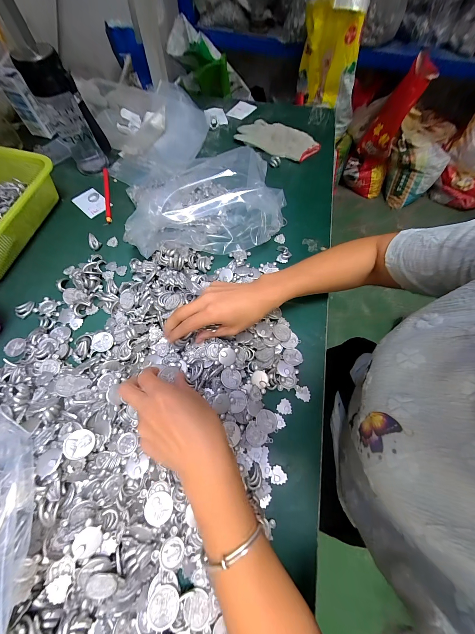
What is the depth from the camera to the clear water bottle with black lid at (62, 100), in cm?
46.3
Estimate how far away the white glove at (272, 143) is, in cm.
56.0
